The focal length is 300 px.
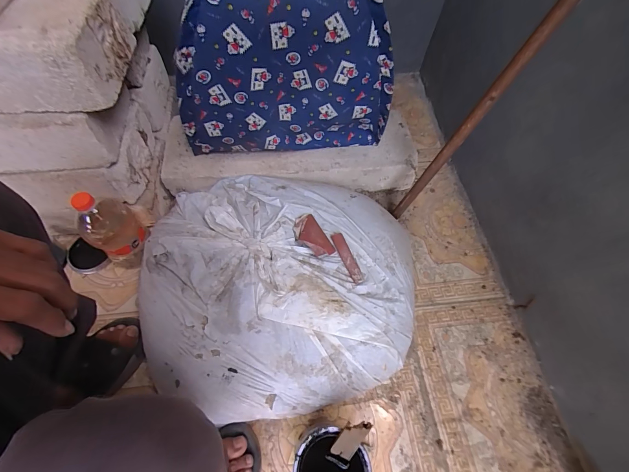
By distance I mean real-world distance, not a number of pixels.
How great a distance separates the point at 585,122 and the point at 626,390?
0.41 m

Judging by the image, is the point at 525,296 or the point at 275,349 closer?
the point at 275,349

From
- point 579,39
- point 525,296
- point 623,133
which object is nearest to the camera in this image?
point 623,133

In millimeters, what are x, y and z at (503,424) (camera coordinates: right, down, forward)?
(340, 339, 531)

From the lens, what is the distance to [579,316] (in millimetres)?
490

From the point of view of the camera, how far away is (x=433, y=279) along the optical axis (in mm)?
662

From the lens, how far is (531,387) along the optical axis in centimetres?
56.0

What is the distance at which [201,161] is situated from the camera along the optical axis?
686mm

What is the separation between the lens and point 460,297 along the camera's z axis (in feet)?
2.11

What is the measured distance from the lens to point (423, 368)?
0.57 meters

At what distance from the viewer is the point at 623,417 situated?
429mm

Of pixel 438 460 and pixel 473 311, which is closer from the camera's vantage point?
pixel 438 460

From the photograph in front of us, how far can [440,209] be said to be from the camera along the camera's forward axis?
0.76m

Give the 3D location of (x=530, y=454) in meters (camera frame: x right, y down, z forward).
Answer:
(0.374, 0.377, 0.511)

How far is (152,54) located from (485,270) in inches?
37.42

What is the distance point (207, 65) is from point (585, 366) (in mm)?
778

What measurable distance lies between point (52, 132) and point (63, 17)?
0.16m

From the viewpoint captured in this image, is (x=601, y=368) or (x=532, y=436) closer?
(x=601, y=368)

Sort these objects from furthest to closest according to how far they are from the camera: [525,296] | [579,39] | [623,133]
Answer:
[525,296] → [579,39] → [623,133]

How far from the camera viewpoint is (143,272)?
1.849ft

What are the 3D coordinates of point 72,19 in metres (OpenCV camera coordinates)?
(-0.327, -0.293, 0.399)

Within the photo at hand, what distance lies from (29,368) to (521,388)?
0.75m

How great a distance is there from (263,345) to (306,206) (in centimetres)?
27.1
